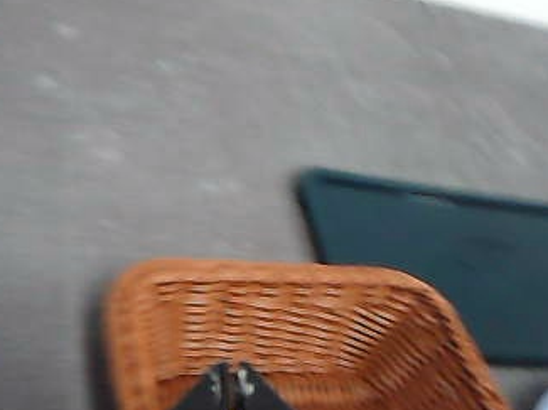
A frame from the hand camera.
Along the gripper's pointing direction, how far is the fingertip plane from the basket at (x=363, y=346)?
26.7cm

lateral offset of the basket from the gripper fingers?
right: 7.4cm

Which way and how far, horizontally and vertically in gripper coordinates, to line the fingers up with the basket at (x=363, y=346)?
right: 7.4cm, down: 13.9cm

